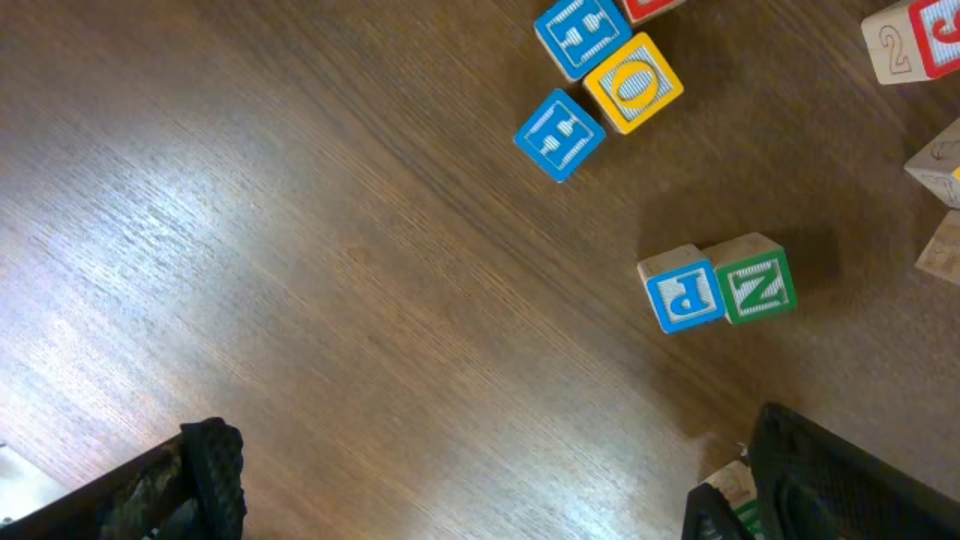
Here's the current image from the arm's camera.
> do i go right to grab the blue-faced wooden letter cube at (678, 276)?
Yes
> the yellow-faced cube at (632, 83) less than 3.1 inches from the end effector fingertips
No
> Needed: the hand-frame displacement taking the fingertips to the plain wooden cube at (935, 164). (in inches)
right 7.6, up 0.9, forward 5.3
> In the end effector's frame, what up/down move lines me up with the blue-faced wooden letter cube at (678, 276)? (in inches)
down 1.1
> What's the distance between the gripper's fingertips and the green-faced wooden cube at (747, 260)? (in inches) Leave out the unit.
6.9
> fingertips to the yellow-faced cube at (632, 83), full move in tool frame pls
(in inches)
right 2.5, up 2.1, forward 5.8
